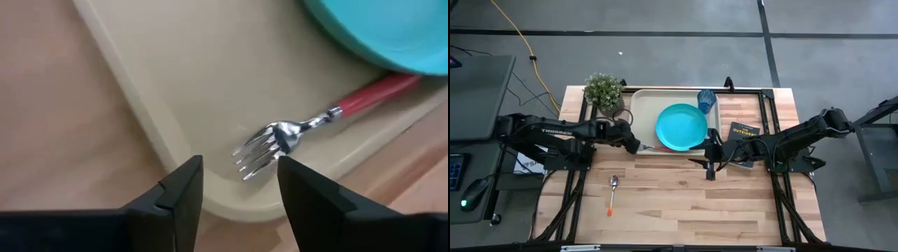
Is the target, the fork seen at (294, 129), left or right of where the fingers are? right
What's the depth of the fork seen at (294, 129) in this frame in mm? Number only. 179
